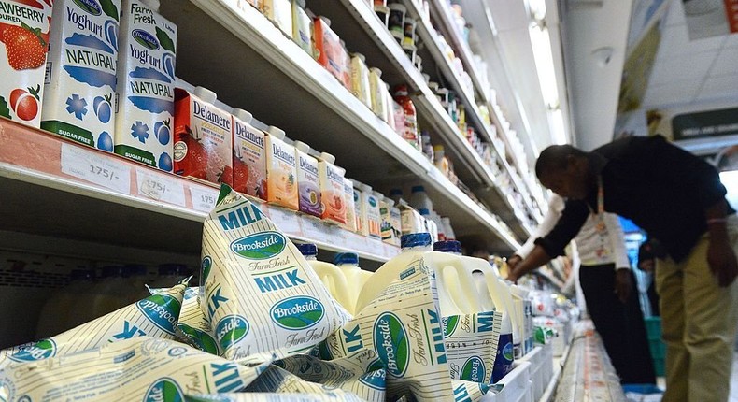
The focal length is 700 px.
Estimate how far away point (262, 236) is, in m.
0.688
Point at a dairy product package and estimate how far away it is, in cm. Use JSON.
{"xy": [261, 286], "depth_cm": 64.8}
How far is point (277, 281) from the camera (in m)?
0.661
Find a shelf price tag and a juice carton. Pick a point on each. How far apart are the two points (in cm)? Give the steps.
Shelf price tag: pixel (95, 168), depth ≈ 70.7 cm
Juice carton: pixel (202, 137), depth ≈ 90.4 cm
Gap in the image plane ≈ 7.8 cm
Depth gap = 90.4 − 70.7 = 19.7 cm
Distance = √(gap in the image plane² + depth gap²) = √(7.8² + 19.7²) = 21.2 cm
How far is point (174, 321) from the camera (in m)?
0.683
